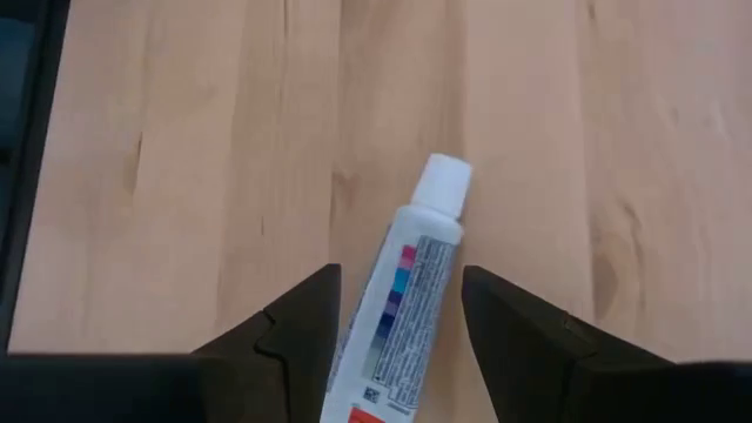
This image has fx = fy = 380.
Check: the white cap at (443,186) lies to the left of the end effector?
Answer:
No.
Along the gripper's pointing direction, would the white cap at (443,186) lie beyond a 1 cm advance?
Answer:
Yes.
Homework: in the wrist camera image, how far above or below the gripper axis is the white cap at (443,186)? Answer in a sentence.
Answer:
In the tool frame, the up-or-down offset from the tool line to the white cap at (443,186) is 2.1 cm up.
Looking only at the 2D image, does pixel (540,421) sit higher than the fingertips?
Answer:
No.
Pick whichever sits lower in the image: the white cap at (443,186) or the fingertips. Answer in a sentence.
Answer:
In the image, the fingertips appear lower than the white cap at (443,186).
